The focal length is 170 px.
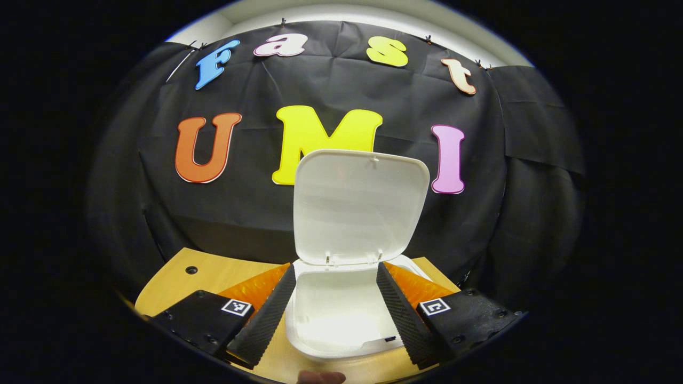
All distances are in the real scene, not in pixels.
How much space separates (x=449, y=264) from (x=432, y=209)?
388 millimetres

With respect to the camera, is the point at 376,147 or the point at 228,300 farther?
the point at 376,147

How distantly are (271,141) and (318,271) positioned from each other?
0.44 metres

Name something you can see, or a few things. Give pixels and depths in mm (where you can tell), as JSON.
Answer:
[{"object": "bin", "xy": [341, 320]}, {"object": "rounded-square lid", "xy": [360, 205], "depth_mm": 229}, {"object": "desktop", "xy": [175, 282]}]

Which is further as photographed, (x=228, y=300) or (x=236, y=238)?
(x=236, y=238)

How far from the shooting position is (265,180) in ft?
1.63

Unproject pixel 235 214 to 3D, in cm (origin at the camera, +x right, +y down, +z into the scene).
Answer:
(-35.3, 7.1, 49.7)

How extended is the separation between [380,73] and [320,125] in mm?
346

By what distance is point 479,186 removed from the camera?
1.788 ft

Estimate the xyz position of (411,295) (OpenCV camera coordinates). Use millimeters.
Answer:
(45, 71, 83)

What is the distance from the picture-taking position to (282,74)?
0.42 meters

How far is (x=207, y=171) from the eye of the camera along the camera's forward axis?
17.52 inches

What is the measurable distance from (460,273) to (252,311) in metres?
1.03

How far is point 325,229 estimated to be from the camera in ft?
0.77

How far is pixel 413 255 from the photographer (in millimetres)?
604

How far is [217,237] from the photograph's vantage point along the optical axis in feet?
1.64

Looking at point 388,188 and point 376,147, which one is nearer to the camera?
point 388,188

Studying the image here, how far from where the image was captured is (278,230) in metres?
0.54
